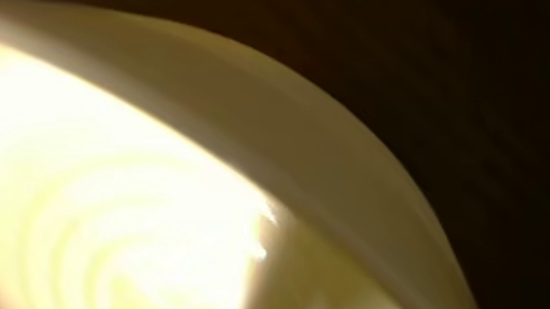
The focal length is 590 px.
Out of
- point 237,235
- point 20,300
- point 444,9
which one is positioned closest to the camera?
point 444,9

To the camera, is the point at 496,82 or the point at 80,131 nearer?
the point at 496,82

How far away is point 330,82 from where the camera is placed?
81mm

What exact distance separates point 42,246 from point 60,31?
40 millimetres

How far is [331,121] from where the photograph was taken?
0.271 feet

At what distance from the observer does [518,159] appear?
0.251ft

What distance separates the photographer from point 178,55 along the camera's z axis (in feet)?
0.279

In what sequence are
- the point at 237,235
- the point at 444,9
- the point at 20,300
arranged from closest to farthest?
the point at 444,9 < the point at 237,235 < the point at 20,300

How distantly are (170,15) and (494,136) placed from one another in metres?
0.047

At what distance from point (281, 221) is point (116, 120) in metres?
0.029

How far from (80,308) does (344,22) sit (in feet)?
0.234

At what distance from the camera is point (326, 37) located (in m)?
0.079

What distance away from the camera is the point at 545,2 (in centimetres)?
6.9

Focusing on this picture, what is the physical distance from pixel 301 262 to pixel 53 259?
4.6cm

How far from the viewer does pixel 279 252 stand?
0.092 meters

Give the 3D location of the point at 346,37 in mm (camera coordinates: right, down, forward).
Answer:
(10, -15, 78)

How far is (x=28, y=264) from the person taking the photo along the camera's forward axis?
0.360 ft

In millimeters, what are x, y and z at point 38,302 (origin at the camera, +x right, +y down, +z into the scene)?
(-43, 28, 113)

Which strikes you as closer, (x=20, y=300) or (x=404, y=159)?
(x=404, y=159)

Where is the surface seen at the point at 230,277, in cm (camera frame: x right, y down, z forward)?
(-0.7, 2.0, 9.7)

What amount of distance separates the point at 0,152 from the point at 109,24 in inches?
1.23

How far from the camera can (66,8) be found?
8.9 centimetres

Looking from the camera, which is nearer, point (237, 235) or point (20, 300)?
point (237, 235)
